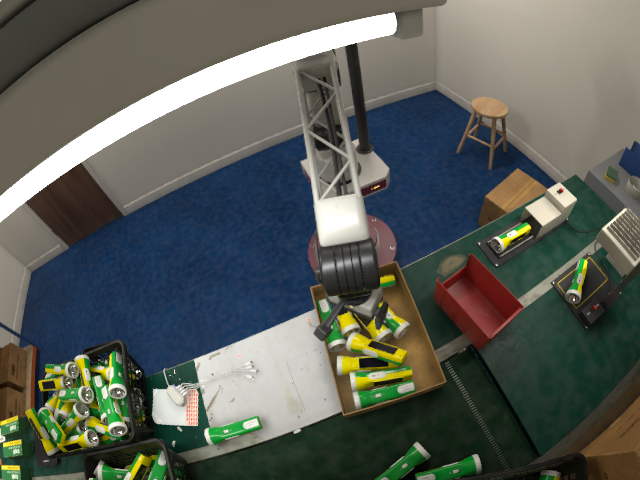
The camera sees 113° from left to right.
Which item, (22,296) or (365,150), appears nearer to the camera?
(365,150)

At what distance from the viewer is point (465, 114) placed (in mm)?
2755

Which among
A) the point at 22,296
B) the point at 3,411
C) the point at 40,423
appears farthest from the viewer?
the point at 22,296

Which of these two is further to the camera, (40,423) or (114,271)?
(114,271)

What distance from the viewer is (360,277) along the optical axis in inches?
19.65

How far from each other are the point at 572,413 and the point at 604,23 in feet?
6.635

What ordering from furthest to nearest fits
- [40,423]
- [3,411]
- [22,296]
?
[22,296], [3,411], [40,423]

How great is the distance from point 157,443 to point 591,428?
49.72 inches

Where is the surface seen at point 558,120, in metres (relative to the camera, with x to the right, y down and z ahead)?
(1.739, -0.872, 1.808)

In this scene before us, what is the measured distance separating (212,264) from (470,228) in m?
1.790

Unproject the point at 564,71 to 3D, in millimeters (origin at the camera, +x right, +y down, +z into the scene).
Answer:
(1650, -1137, 1542)

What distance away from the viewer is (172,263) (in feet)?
7.514

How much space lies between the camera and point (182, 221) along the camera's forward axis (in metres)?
2.548

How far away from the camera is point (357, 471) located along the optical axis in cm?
71.8

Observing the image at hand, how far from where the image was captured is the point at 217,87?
0.163m

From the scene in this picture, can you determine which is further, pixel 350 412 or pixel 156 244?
pixel 156 244

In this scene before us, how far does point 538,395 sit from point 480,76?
265.0 centimetres

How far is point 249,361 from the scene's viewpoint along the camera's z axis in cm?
97.1

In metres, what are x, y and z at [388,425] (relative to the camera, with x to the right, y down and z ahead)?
(0.189, 0.512, 0.782)

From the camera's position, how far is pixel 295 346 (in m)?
0.978

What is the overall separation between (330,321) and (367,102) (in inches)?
111.86

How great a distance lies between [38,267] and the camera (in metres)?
2.657

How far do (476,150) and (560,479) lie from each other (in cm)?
243.8
